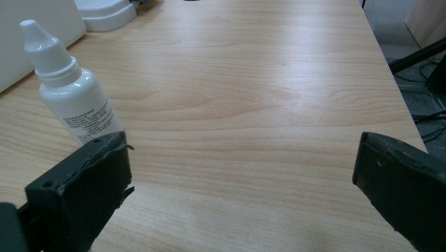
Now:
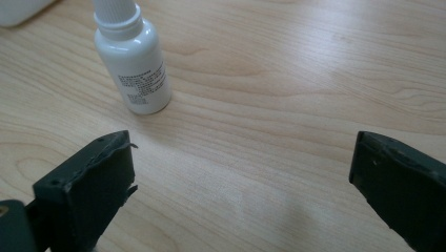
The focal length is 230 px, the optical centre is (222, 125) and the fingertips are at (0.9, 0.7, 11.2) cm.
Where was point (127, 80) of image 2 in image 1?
[73, 121]
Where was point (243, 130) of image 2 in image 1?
[192, 152]
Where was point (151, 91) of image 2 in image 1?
[99, 130]
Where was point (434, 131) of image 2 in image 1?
[369, 121]
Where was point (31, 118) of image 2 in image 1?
out of view
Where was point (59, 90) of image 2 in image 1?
[20, 148]
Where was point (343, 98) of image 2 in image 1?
[282, 108]
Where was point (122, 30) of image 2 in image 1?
[60, 76]
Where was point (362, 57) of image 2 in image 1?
[296, 74]
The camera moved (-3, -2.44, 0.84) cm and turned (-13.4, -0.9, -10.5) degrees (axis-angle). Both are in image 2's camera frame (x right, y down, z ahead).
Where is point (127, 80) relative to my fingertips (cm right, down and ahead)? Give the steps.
Same point in image 1: (73, 121)
Lens distortion: small
Corrected for the turn = (73, 121) rotated by (13.4, 0.9, 10.5) degrees = (80, 38)
Shift in x = 80 - 127 = -47 px
Pixels from centre = 80 - 222 = -142 px
Depth = (focal length · move right - pixels from centre · move ahead) / shift = (230 · (-3) - (-142) · 0.84) / (-47) = (-690 - (-119.28)) / (-47) = -570.72 / (-47) = 12.1 cm
Right of the camera = (x - centre x) · depth / focal length = (127 - 222) · 12.1 / 230 = -5.0 cm
Down from the camera = (y - centre y) · depth / focal length = (80 - 125) · 12.1 / 230 = -2.4 cm
From the fingertips = (right, down, depth) - fingertips = (-5.0, -2.4, 12.1) - (0.9, 0.7, 11.2) = (-5.9, -3.1, 0.9) cm
If I closed now, would that point be between the fingertips? no
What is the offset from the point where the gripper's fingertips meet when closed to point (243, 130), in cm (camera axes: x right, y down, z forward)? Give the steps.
Same point in image 1: (192, 152)
Lens distortion: small
Corrected for the turn = (192, 152) rotated by (13.4, 0.9, 10.5) degrees = (196, 93)
Shift in x = 196 - 243 = -47 px
Pixels from centre = 196 - 222 = -26 px
Depth = (focal length · move right - pixels from centre · move ahead) / shift = (230 · (-3) - (-26) · 0.84) / (-47) = (-690 - (-21.84)) / (-47) = -668.16 / (-47) = 14.2 cm
Right of the camera = (x - centre x) · depth / focal length = (243 - 222) · 14.2 / 230 = 1.3 cm
Down from the camera = (y - centre y) · depth / focal length = (130 - 125) · 14.2 / 230 = 0.3 cm
From the fingertips = (right, down, depth) - fingertips = (1.3, 0.3, 14.2) - (0.9, 0.7, 11.2) = (0.4, -0.4, 3.0) cm
If I closed now, would that point be between the fingertips? no
